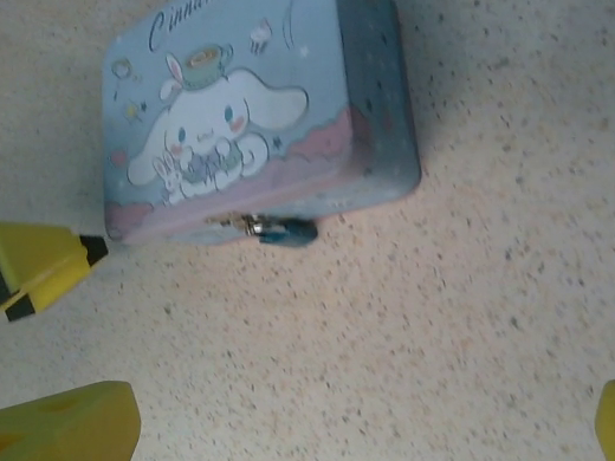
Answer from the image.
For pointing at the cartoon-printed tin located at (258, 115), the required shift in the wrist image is up.
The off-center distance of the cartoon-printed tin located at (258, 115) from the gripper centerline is 48mm left.
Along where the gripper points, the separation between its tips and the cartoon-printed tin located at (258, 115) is 147mm.
